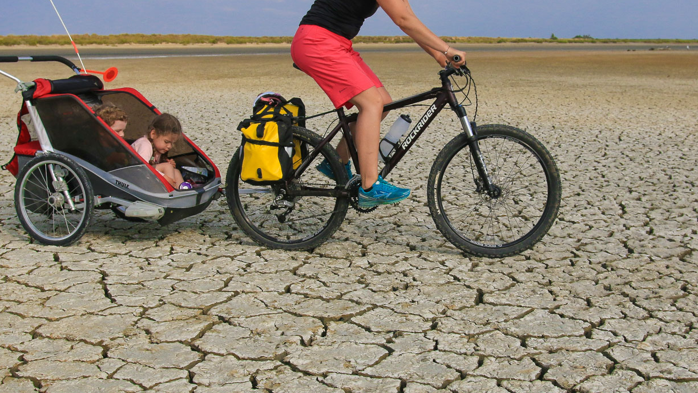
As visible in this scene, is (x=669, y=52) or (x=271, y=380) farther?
(x=669, y=52)

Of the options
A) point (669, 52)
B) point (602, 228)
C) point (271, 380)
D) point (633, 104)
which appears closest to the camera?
point (271, 380)

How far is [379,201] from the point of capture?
4.51m

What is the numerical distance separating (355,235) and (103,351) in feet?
7.10

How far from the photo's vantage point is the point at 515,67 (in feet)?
85.9

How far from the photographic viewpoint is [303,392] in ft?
9.64

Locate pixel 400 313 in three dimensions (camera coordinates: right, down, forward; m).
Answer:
(0.26, 0.58, 3.73)

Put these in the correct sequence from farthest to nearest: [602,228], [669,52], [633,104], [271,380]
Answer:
[669,52] → [633,104] → [602,228] → [271,380]

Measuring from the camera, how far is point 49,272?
173 inches

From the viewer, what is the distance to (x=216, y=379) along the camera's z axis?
3.07 metres

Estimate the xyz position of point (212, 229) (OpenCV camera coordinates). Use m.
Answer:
(-0.94, 0.23, 5.31)

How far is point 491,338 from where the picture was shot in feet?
11.2

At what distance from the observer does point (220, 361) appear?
10.6 feet

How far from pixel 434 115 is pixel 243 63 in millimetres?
26012

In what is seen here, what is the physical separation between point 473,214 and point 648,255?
1.14 m

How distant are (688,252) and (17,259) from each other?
13.6ft

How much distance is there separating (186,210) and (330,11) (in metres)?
1.56

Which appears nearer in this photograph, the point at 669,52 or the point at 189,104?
the point at 189,104

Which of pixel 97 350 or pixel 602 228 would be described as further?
pixel 602 228

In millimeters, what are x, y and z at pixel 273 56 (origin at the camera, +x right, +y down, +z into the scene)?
(-3587, -6698, 36060)

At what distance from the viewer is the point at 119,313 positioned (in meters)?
3.78

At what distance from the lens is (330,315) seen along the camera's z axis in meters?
3.70

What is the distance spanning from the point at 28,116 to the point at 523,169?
3.23 metres
